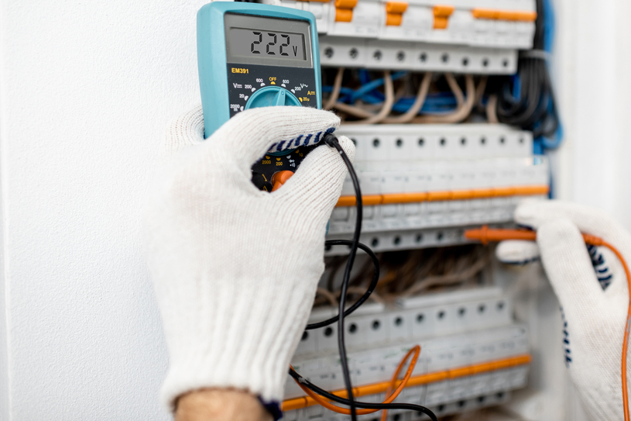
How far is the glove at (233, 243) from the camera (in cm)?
40.2
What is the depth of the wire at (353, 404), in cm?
43.5
